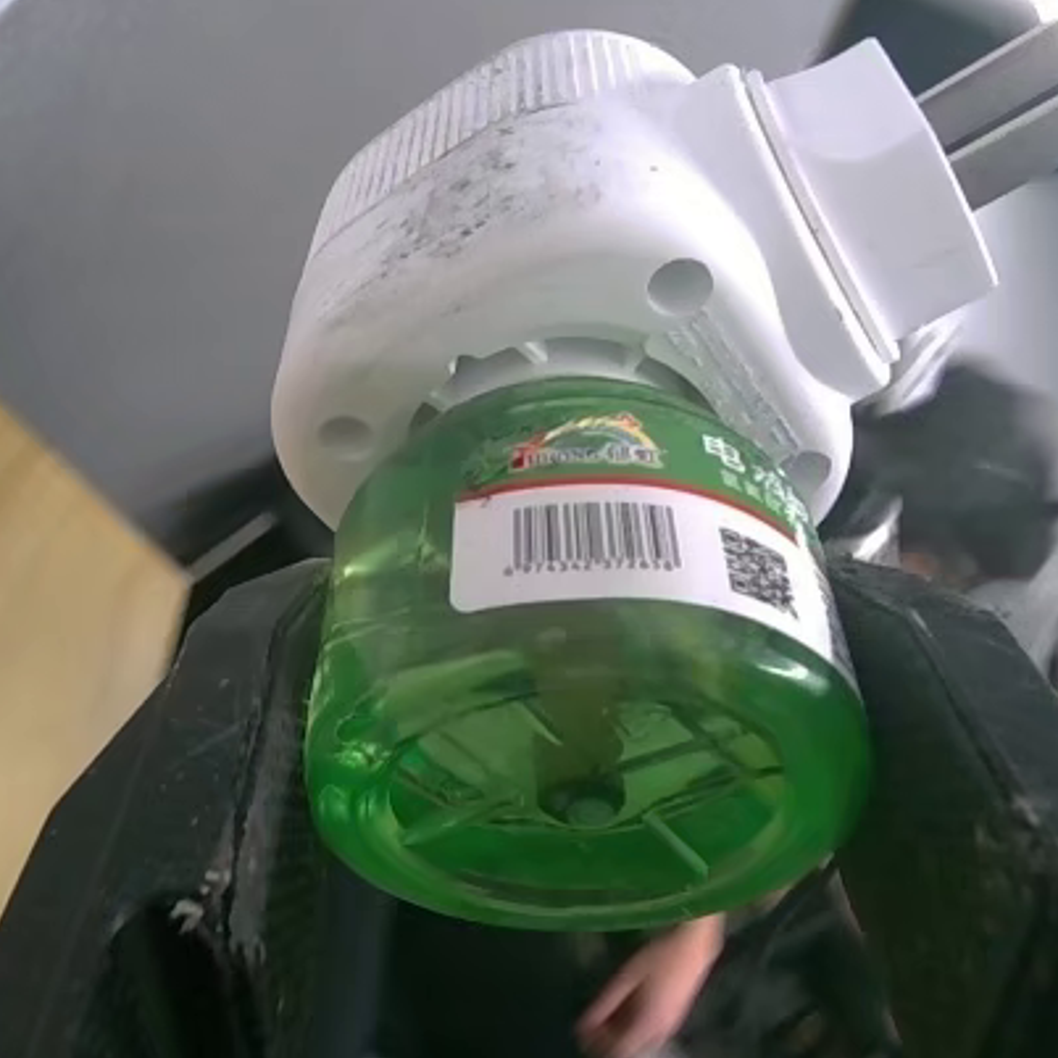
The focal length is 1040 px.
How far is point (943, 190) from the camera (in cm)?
9.8
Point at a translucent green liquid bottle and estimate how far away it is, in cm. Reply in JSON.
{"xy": [582, 719], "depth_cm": 6.8}
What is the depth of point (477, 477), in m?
0.08
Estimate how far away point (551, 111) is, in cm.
10.2
